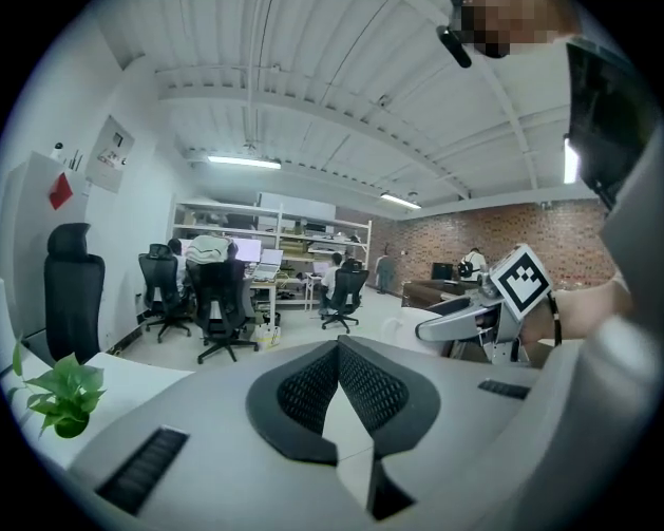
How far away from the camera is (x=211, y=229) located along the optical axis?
2.312 meters

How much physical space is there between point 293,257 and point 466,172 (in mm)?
3493

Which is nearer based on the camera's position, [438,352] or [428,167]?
[438,352]

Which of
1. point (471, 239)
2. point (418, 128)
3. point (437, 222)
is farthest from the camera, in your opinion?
point (437, 222)

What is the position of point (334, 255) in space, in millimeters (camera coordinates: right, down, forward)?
(33, -150, 2504)

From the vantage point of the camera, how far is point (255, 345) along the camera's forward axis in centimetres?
158.9

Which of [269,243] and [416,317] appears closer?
[416,317]

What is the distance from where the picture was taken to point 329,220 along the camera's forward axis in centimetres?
317.8

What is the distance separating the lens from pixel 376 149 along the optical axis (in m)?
2.148

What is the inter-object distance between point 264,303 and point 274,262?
2.439ft

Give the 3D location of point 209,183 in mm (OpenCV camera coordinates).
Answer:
(-2548, -1691, 2625)

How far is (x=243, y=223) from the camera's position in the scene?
4.089 metres

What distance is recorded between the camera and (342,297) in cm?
227.4

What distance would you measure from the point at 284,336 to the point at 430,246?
12.781ft

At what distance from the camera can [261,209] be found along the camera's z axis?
2557 mm

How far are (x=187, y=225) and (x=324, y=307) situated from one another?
107.40 inches

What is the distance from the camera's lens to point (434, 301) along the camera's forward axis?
465 mm

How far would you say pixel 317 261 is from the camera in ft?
9.624

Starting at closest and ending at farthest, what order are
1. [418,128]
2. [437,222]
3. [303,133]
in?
1. [418,128]
2. [303,133]
3. [437,222]

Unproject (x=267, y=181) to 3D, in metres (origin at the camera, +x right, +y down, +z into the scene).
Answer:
(-1.374, -1.790, 3.031)

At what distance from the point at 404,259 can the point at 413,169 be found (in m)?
2.638

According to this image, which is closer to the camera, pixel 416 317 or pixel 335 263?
pixel 416 317

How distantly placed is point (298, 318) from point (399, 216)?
396.7cm
